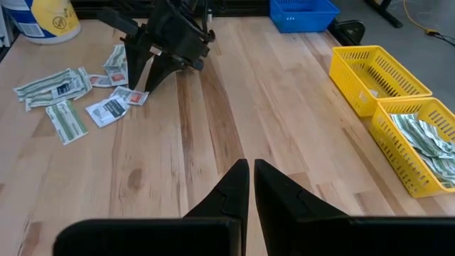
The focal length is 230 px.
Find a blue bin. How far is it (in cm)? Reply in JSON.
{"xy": [297, 15], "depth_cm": 54.3}
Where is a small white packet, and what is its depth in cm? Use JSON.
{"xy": [106, 111], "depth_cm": 36.7}
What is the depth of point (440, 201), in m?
0.318
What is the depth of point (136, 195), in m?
0.288
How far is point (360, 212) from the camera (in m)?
0.299
